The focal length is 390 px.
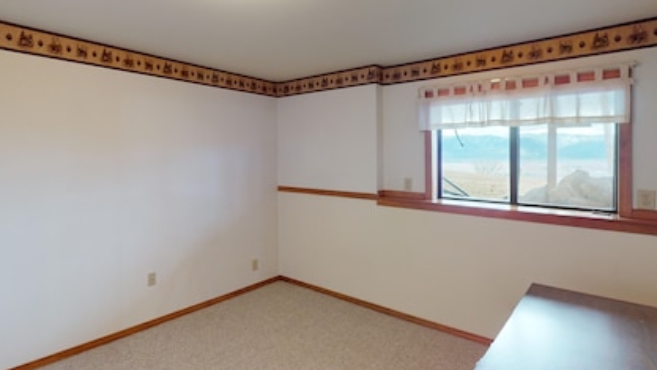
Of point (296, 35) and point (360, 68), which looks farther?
point (360, 68)

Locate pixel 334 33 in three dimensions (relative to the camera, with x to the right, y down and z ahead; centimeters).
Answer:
(1, -103, 274)

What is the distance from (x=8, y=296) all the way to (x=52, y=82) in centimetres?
146

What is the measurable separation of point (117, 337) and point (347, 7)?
2.88 m

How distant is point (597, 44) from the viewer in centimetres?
292

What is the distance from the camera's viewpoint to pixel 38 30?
7.73 feet

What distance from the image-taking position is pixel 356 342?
309 centimetres

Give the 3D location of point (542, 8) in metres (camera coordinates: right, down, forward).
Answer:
(1.17, -0.99, 2.47)

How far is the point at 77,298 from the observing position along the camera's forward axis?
2.61m

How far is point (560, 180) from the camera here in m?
3.24

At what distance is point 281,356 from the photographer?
2781 millimetres

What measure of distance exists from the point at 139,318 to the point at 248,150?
77.4 inches

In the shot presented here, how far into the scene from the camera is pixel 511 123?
3.27 metres

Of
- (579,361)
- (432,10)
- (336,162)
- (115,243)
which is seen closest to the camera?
(579,361)

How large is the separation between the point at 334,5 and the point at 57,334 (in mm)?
2837

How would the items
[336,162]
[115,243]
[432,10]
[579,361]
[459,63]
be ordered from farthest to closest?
[336,162] > [459,63] > [115,243] > [432,10] > [579,361]

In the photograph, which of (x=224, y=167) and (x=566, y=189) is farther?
(x=224, y=167)

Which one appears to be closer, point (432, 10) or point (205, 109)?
point (432, 10)

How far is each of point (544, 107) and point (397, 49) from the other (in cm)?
113

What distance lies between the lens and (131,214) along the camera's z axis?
9.81ft

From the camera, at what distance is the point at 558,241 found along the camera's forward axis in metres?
3.02

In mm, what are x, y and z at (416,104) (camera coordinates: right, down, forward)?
(743, -715, 3709)

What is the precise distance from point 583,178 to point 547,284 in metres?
0.80
